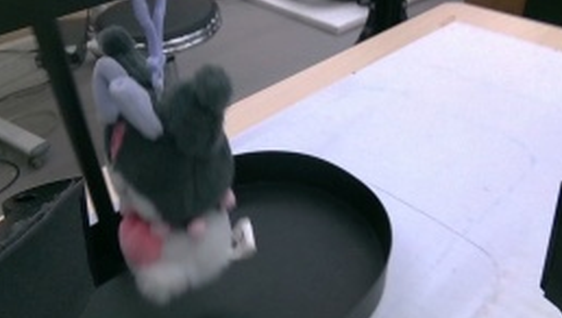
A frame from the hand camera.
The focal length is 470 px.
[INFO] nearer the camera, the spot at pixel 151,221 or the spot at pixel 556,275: The spot at pixel 556,275.
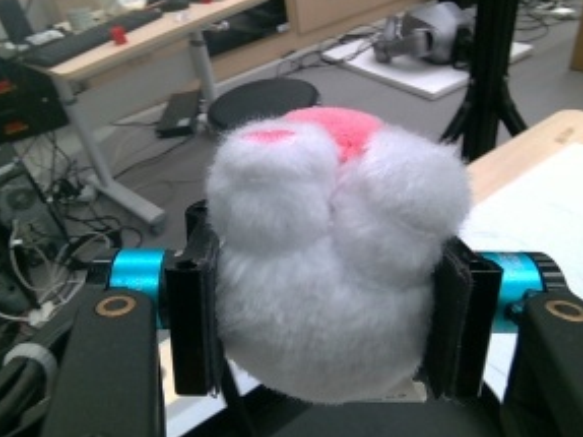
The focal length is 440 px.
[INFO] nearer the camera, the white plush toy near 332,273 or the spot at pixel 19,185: The white plush toy near 332,273.
